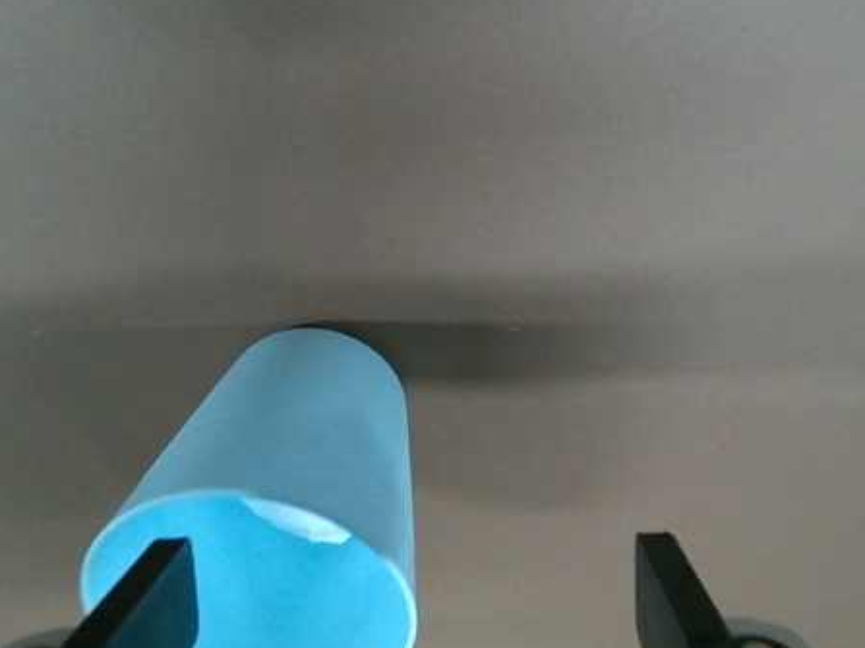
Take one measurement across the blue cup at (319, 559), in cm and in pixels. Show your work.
Physical size ≈ 7.2 cm
Edges: (170, 442), (415, 635)
Apparent size = √((415 - 170)² + (635 - 442)²) = 312 px
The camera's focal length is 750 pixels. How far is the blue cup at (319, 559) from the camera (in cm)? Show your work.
Distance from the camera = focal length · physical size / apparent size = 750 · 7.2 / 312 = 17.3 cm
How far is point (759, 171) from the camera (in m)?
0.204
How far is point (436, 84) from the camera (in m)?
0.196
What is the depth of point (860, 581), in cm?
27.3
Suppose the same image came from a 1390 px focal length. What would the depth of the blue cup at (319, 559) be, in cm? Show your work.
Distance from the camera = focal length · physical size / apparent size = 1390 · 7.2 / 312 = 32.1 cm
